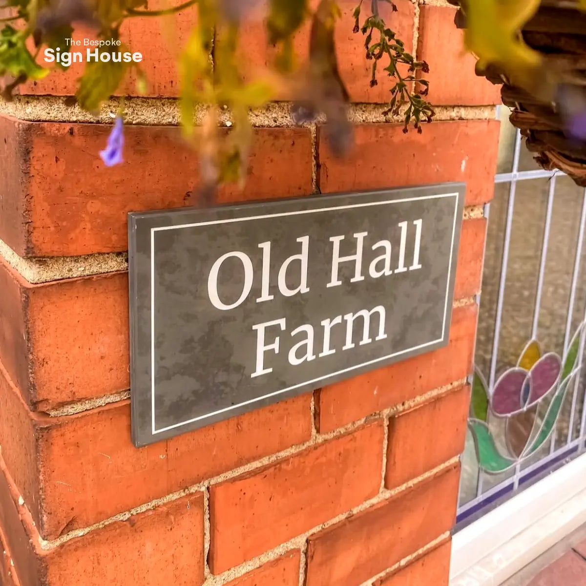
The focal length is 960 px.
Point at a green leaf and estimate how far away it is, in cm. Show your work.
Position in the image: (99, 82)
Opposite edges: (80, 105), (123, 47)
Size in pixels = √((123 − 80)² + (105 − 47)²) = 72 px
True size ≈ 3.1 cm
Depth = focal length × true size ÷ size in pixels = 960 × 3.1 ÷ 72 = 41.3 cm
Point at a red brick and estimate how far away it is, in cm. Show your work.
Position in the image: (414, 158)
Opposite edges: (319, 164), (495, 153)
Size in pixels = √((495 − 319)² + (164 − 153)²) = 176 px
True size ≈ 13.6 cm
Depth = focal length × true size ÷ size in pixels = 960 × 13.6 ÷ 176 = 74.2 cm
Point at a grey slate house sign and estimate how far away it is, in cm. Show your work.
Position in the image: (283, 298)
Opposite edges: (131, 349), (459, 237)
Size in pixels = √((459 − 131)² + (349 − 237)²) = 347 px
True size ≈ 23.9 cm
Depth = focal length × true size ÷ size in pixels = 960 × 23.9 ÷ 347 = 66.1 cm
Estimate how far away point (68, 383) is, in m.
0.602
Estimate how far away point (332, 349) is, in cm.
70.8
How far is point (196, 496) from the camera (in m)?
0.678
